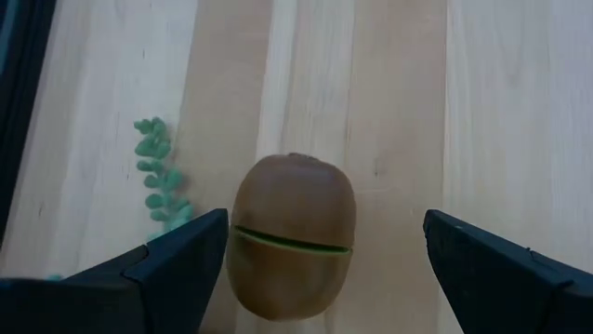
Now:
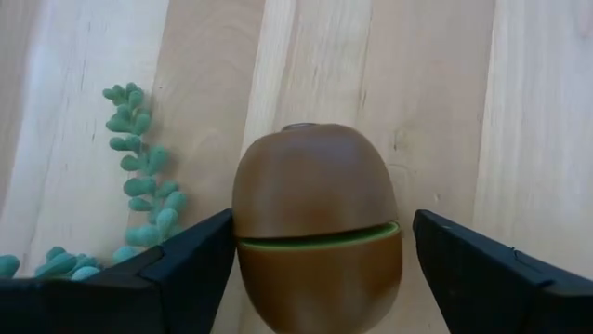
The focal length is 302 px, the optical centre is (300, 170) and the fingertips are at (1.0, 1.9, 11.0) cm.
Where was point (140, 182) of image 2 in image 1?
[159, 198]
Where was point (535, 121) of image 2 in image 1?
[483, 148]
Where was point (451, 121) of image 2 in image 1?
[417, 150]
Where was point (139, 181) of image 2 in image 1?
[158, 197]
